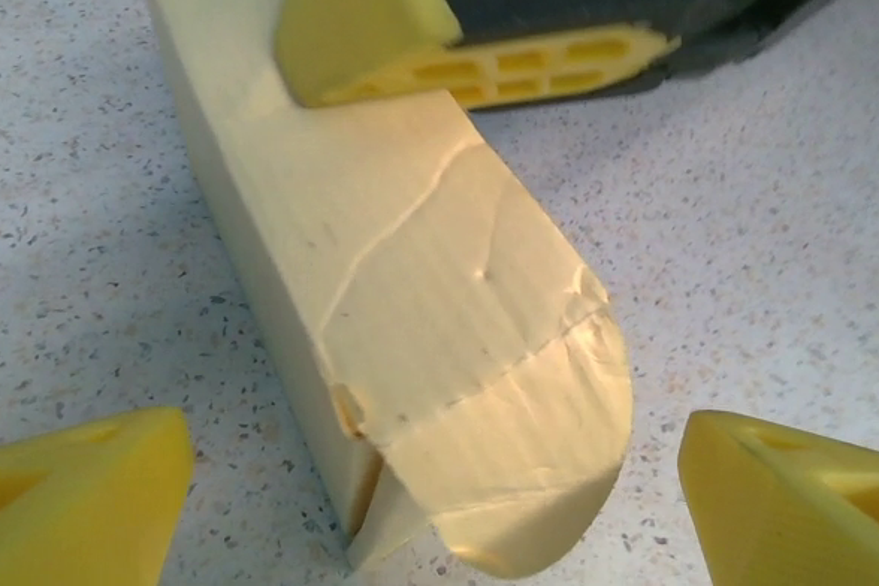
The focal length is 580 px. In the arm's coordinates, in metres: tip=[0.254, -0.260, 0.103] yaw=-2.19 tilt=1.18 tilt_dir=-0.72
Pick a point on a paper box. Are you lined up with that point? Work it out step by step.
Paper box: pixel (444, 338)
Going straight down, the gripper lands at: (433, 440)
Offset right in the picture ≈ -0.003 m
Offset up in the picture ≈ 0.006 m
Picture right, in the arm's axes = (cos(yaw), sin(yaw)) = (cos(-2.19), sin(-2.19)) = (-0.580, -0.814)
Picture up, in the arm's axes = (-sin(yaw), cos(yaw)) = (0.814, -0.580)
Move = offset right * picture right + offset up * picture up = -0.003 * (-0.580, -0.814) + 0.006 * (0.814, -0.580) = (0.007, -0.001) m
New position = tip + move = (0.254, -0.260) + (0.007, -0.001) = (0.261, -0.261) m
Length of the move = sqrt(0.007^2 + (-0.001)^2) = 0.007 m
Lined up (within 0.02 m)? 0.007 < 0.02, so yes
